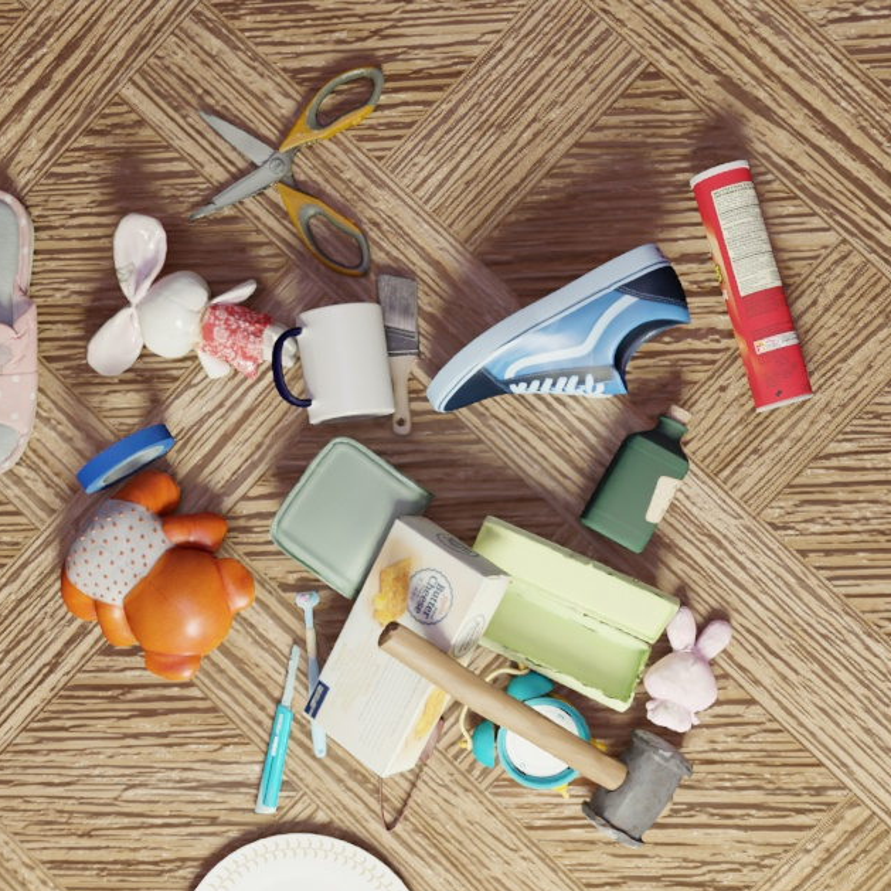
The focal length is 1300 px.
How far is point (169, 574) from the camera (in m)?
1.151
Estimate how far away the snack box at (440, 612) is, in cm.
114.7
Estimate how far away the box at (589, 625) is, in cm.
116.7
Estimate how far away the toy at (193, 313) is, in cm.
119.3
